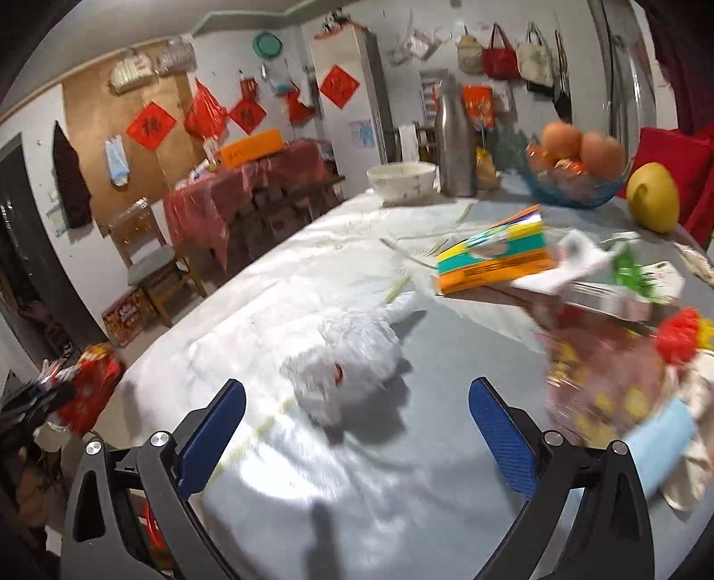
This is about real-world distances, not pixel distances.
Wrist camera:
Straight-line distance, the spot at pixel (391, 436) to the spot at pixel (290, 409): 65 mm.
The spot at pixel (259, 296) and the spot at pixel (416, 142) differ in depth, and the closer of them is the spot at pixel (259, 296).
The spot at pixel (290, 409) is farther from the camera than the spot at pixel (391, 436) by 25 mm.
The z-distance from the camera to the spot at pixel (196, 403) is 168 mm.
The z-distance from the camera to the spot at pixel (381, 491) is 110 mm.
